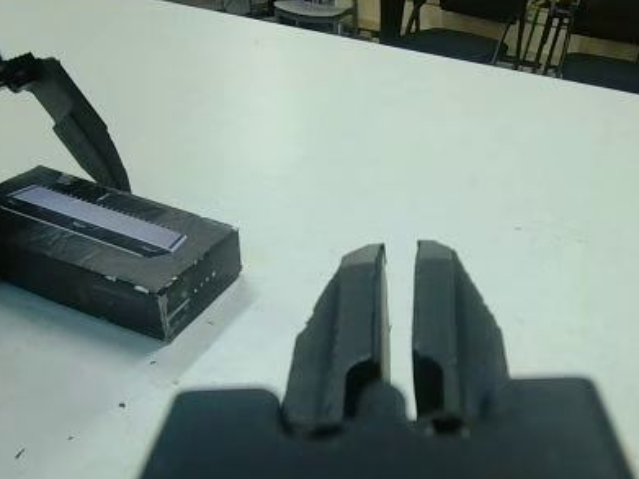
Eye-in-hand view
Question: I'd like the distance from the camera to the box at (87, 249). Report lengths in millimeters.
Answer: approx. 225 millimeters

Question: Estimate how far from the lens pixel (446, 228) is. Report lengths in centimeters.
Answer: approx. 29.8 centimeters

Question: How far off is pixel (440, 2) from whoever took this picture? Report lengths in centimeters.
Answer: approx. 269.1 centimeters

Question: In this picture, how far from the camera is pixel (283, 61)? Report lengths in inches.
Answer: approx. 23.6 inches

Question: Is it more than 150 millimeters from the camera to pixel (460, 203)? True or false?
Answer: true

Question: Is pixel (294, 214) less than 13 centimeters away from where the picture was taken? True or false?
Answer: false

